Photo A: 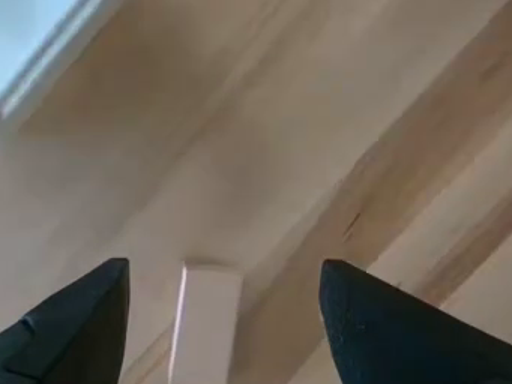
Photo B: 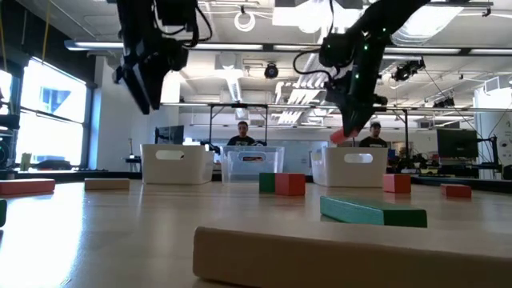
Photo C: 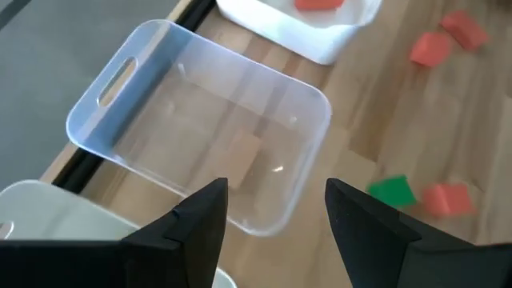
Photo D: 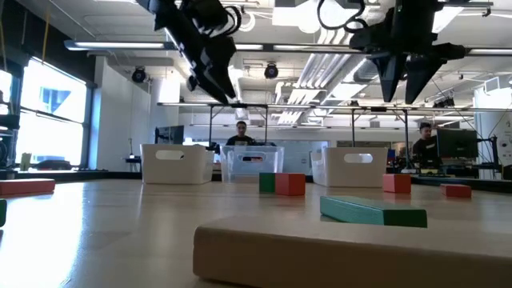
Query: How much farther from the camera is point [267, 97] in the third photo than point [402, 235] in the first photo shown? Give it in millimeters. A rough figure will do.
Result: 58
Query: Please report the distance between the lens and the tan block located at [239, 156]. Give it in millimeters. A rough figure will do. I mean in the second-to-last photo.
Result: 278
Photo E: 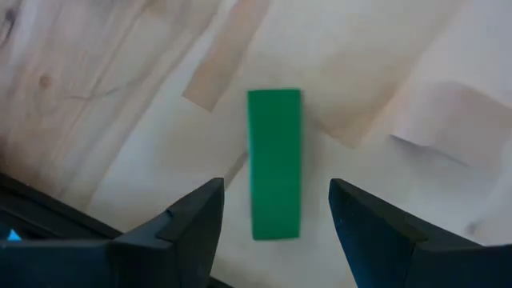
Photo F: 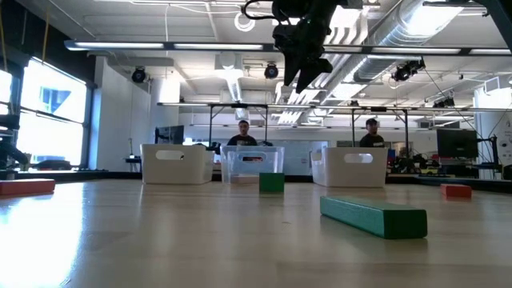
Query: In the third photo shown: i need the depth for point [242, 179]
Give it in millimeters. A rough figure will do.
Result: 276
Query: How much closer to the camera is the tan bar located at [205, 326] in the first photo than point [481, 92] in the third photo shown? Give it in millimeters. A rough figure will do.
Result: 107
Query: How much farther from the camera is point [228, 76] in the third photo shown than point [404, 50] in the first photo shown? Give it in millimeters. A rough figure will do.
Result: 72
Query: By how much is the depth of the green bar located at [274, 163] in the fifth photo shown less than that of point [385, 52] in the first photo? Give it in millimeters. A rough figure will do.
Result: 130
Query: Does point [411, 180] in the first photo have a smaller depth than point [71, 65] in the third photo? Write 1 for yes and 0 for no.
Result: 1
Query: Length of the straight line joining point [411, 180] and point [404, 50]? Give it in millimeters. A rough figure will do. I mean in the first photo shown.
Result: 65
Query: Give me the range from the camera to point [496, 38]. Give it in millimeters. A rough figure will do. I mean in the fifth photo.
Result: 126
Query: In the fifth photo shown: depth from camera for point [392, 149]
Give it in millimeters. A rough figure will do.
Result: 137
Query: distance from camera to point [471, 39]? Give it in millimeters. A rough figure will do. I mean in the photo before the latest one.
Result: 125
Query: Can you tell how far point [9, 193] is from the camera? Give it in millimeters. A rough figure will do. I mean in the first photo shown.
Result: 224
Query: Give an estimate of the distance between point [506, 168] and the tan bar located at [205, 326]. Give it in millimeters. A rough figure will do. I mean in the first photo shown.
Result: 175
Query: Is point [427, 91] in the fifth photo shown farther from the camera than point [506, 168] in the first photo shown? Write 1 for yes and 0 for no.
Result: 0
